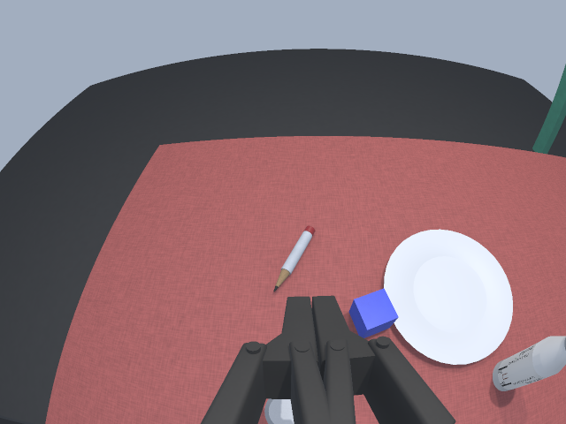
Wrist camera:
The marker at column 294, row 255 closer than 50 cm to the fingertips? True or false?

true

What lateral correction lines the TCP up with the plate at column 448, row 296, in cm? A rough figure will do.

right: 25 cm

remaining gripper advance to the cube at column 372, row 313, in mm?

181 mm

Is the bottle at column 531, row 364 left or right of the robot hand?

right

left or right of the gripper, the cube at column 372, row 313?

right

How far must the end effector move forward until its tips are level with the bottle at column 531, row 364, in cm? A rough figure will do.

5 cm

